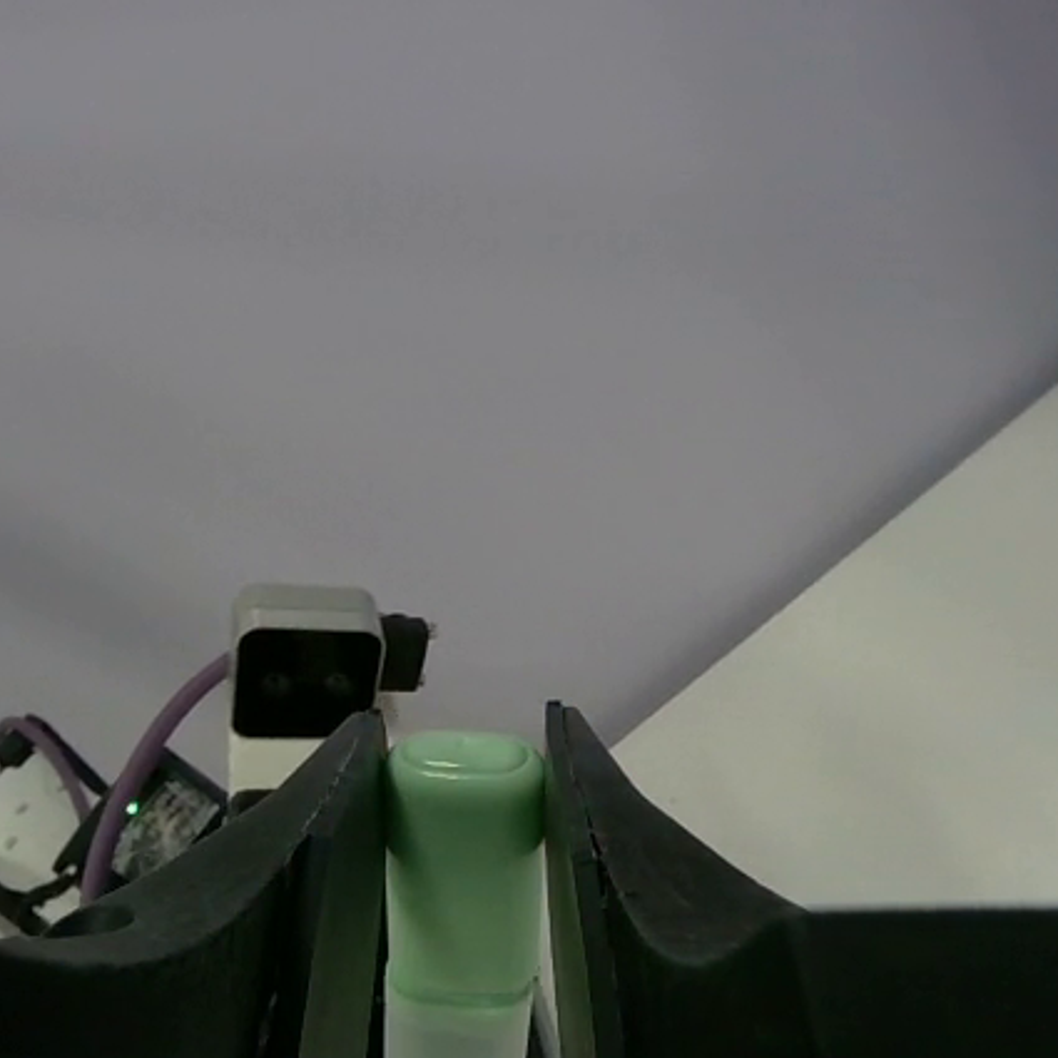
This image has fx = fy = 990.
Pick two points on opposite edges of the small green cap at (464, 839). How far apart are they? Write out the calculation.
Real size ≈ 4.1 cm
Edge pixels: (464, 733), (464, 1001)
Apparent size = 1001 - 733 = 268 px
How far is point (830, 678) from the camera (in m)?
0.635
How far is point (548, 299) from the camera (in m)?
0.653
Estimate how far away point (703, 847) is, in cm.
9.2
